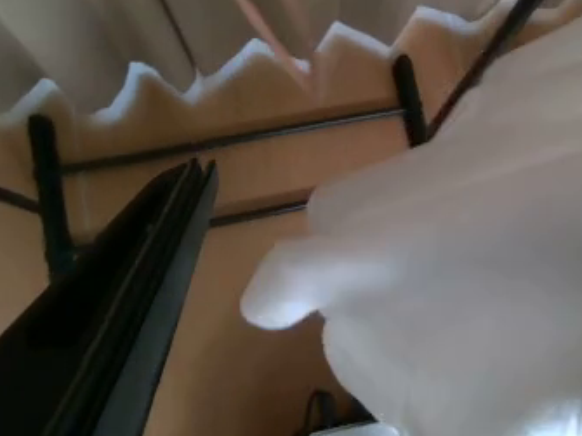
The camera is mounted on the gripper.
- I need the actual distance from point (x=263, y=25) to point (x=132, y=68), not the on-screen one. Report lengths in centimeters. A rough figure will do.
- About 30cm, straight-line.
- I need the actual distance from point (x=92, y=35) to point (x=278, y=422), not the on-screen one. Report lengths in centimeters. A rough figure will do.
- About 79cm, straight-line.
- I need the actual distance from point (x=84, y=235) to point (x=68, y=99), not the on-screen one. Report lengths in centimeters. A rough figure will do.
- About 27cm, straight-line.
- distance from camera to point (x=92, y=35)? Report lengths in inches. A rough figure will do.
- Approximately 42in.
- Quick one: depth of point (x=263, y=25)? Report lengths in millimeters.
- That's 1151mm.
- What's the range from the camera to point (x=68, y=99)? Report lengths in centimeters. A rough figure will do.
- 117cm, roughly.
